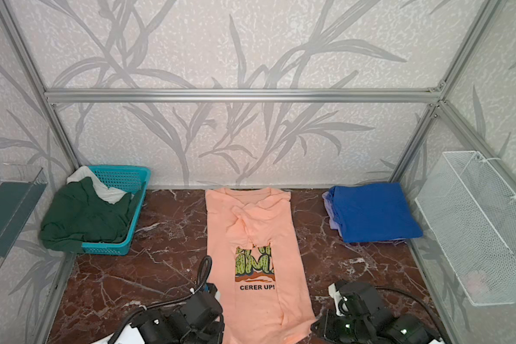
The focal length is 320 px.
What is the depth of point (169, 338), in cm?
55.0
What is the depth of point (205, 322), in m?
0.615
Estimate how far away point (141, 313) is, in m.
0.591
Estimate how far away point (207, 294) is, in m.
0.637
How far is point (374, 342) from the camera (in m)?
0.574
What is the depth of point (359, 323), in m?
0.645
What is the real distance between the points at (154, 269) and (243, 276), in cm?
28.4
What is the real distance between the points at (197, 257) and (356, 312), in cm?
54.6
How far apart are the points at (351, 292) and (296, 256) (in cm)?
42.4
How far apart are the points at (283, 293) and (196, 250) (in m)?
0.317
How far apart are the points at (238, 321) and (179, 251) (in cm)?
30.5
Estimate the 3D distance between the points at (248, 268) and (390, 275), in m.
0.447
